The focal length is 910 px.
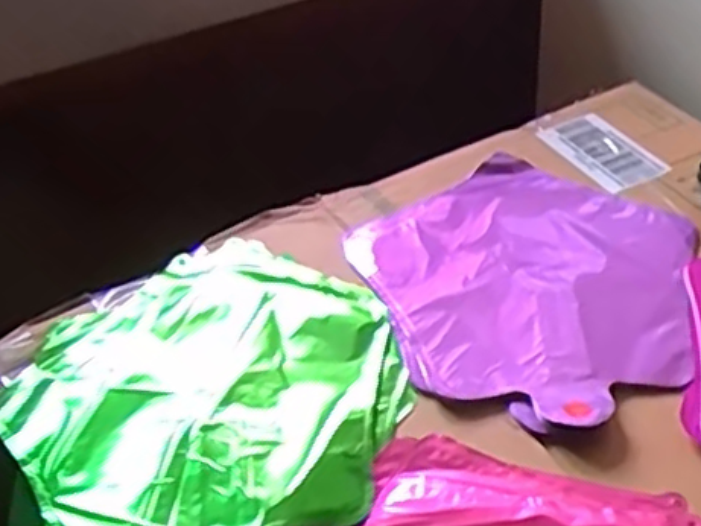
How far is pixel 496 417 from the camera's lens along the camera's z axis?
537 mm

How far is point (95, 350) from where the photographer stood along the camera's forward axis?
2.035ft

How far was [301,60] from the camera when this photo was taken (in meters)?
1.078

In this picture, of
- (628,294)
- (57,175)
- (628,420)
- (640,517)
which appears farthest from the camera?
(57,175)

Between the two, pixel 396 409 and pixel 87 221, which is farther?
pixel 87 221

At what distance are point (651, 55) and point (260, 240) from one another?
26.36 inches

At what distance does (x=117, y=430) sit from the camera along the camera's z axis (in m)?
0.554

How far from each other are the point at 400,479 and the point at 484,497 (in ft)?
0.157

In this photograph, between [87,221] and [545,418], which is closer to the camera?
[545,418]

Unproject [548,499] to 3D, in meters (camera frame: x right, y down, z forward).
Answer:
(0.108, 0.129, 0.488)

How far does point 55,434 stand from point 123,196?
0.551 m

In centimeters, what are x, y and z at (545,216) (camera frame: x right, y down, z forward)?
(14.4, -3.4, 66.6)

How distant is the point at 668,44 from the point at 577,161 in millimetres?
479

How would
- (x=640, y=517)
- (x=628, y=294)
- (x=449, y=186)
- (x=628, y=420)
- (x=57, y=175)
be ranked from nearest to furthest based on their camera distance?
(x=640, y=517)
(x=628, y=420)
(x=628, y=294)
(x=449, y=186)
(x=57, y=175)

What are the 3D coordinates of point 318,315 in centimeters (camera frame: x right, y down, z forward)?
(-2.1, 3.6, 62.0)

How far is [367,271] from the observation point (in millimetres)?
657

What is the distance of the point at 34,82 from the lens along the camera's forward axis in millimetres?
1044

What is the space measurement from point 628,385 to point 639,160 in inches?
10.08

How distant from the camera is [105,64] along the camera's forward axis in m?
1.046

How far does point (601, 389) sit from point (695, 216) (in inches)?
8.08

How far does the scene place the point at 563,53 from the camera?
1.106 metres

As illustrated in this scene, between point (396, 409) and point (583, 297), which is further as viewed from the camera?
point (583, 297)

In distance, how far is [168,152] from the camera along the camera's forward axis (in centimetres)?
109.2
